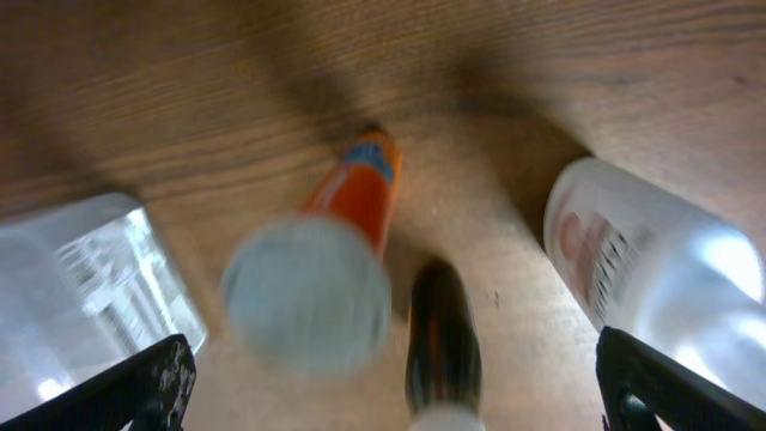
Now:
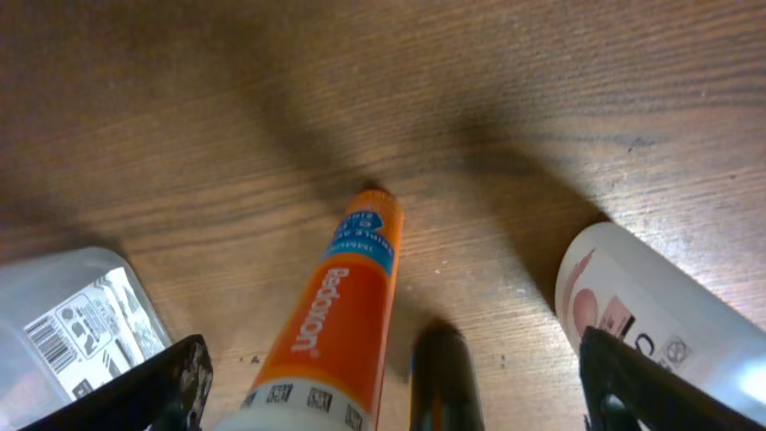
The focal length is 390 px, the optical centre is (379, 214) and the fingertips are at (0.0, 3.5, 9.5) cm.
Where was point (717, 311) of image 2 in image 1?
[679, 206]
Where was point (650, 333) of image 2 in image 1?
[623, 232]
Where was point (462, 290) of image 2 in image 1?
[458, 229]
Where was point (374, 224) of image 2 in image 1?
[375, 151]
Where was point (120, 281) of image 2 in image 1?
[139, 223]
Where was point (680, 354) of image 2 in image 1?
[646, 240]
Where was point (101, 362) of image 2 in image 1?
[123, 292]
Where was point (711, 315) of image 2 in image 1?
[674, 208]
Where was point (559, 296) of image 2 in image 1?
[547, 230]
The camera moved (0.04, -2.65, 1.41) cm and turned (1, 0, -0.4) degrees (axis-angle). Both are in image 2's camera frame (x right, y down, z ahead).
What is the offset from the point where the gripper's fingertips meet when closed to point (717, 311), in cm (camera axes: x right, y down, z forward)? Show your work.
In image 1: (679, 206)
Lens distortion: small
Corrected for the turn = (679, 206) rotated by (-1, 0, 0.4) degrees = (679, 215)
Disparity in y = 215 − 311 = -96 px
Pixels from centre = 215 − 214 = 1 px
Depth = (focal length × move down − pixels from centre × move ahead) / disparity = (390 × (-2.65) − 1 × 1.41) / (-96) = (-1033.5 − 1.41) / (-96) = -1034.91 / (-96) = 10.8 cm
Right of the camera = (x − centre x) × depth / focal length = (717 − 379) × 10.8 / 390 = 9.4 cm
Down from the camera = (y − centre y) × depth / focal length = (311 − 214) × 10.8 / 390 = 2.7 cm
Offset = (right, down, depth) − fingertips = (9.4, 2.7, 10.8) − (0.0, 3.5, 9.5) = (9.4, -0.8, 1.3) cm
Between the fingers? no
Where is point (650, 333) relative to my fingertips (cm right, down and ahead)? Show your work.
In image 1: (623, 232)
Lens distortion: small
Corrected for the turn = (623, 232) rotated by (-1, 0, 0.4) degrees = (623, 241)
Disparity in y = 241 − 333 = -92 px
Pixels from centre = 241 − 214 = 27 px
Depth = (focal length × move down − pixels from centre × move ahead) / disparity = (390 × (-2.65) − 27 × 1.41) / (-92) = (-1033.5 − 38.07) / (-92) = -1071.57 / (-92) = 11.6 cm
Right of the camera ≈ 8.2 cm
Down from the camera ≈ 3.6 cm
Offset = (right, down, depth) − fingertips = (8.2, 3.6, 11.6) − (0.0, 3.5, 9.5) = (8.2, 0.1, 2.1) cm
Between the fingers? no
